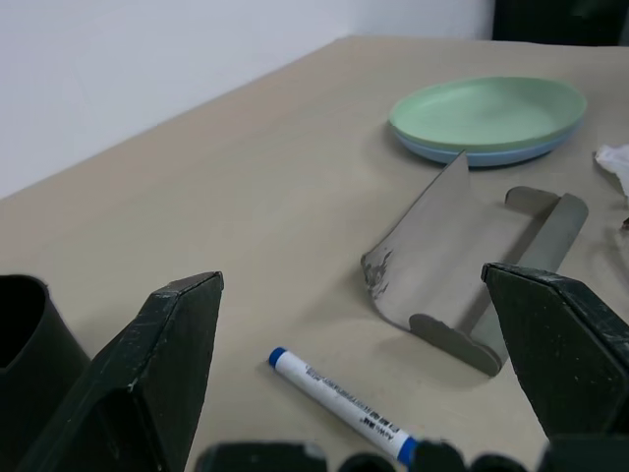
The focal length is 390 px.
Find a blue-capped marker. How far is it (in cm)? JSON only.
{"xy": [378, 430], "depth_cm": 18.3}
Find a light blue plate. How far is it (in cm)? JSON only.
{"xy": [498, 157], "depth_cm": 34.3}
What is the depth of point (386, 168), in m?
0.389
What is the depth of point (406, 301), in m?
0.256
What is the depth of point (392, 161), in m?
0.398
